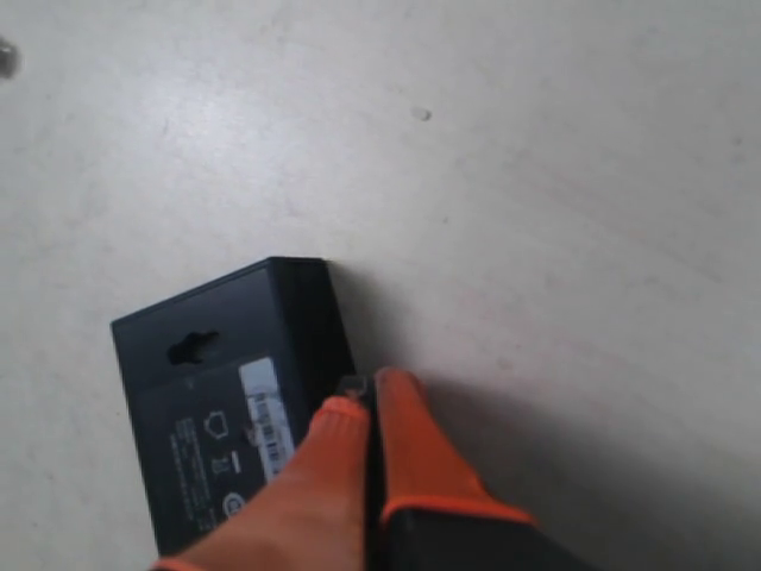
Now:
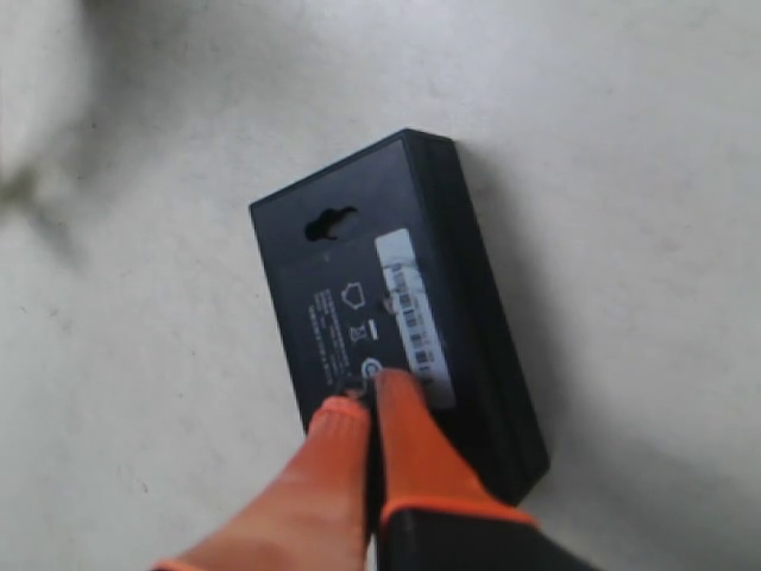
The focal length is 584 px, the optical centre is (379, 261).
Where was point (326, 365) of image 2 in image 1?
[186, 499]
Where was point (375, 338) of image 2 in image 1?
[237, 471]
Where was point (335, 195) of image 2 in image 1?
[198, 321]
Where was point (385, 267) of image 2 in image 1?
[249, 396]
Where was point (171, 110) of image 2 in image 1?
[29, 216]
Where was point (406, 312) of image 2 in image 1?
[269, 444]
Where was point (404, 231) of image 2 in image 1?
[268, 360]
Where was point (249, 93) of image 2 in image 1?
[113, 203]
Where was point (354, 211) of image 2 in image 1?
[219, 336]
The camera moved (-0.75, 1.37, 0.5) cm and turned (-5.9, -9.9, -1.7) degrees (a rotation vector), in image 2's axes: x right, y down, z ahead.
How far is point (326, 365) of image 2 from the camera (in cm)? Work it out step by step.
Match in image 1: (186, 499)
Lens distortion: small
Corrected for the turn = (186, 499) rotated by (5.9, 9.9, 1.7) degrees = (292, 420)
Parallax in y = 420 − 365 = 55 px
Pixels from centre = 420 − 261 = 159 px
Depth = (focal length × move down − pixels from centre × move ahead) ÷ parallax = (584 × 1.37 − 159 × 0.5) ÷ 55 = (800.08 − 79.5) ÷ 55 = 720.58 ÷ 55 = 13.1 cm
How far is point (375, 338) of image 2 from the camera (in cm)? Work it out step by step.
Match in image 1: (237, 471)
Lens distortion: small
Corrected for the turn = (237, 471) rotated by (5.9, 9.9, 1.7) degrees = (338, 398)
Parallax in y = 398 − 338 = 60 px
Pixels from centre = 398 − 261 = 137 px
Depth = (focal length × move down − pixels from centre × move ahead) ÷ parallax = (584 × 1.37 − 137 × 0.5) ÷ 60 = (800.08 − 68.5) ÷ 60 = 731.58 ÷ 60 = 12.2 cm
